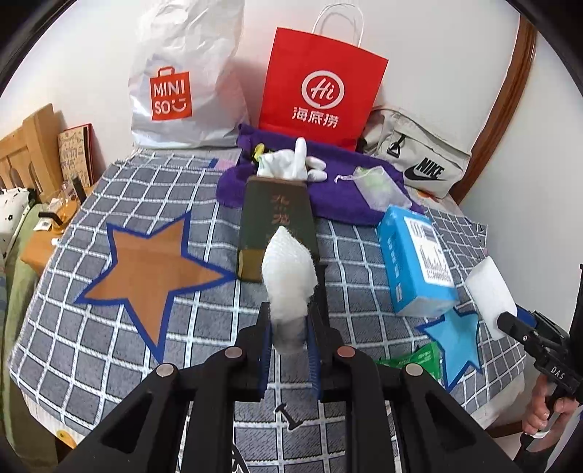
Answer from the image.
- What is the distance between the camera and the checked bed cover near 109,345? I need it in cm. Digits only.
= 15.6
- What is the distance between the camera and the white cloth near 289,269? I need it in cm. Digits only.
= 12.9
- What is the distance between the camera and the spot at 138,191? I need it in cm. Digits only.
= 28.9
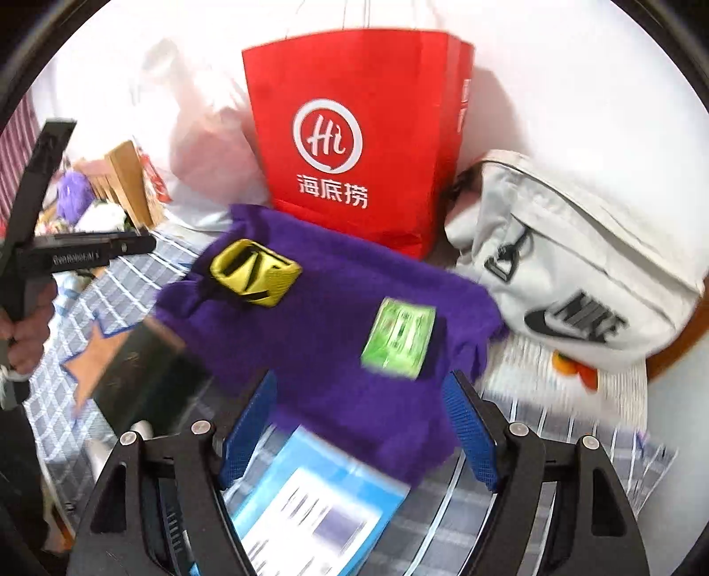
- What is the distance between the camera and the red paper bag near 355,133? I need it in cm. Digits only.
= 22.6
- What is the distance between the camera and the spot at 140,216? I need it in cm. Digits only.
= 69.1
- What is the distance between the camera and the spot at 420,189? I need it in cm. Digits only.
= 24.4
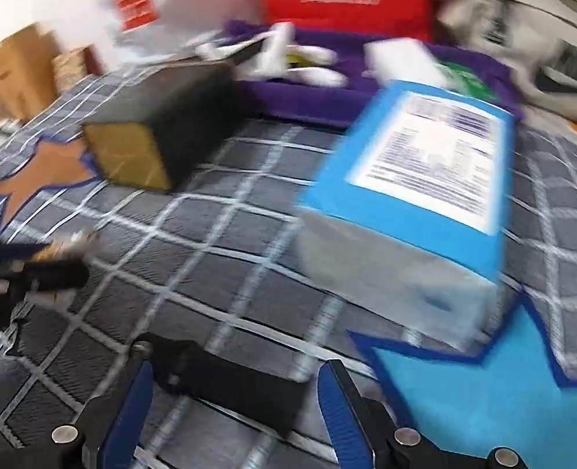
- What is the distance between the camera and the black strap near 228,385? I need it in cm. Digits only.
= 14.7
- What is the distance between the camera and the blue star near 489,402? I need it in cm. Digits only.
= 12.9
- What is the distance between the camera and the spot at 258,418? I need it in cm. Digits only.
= 13.6
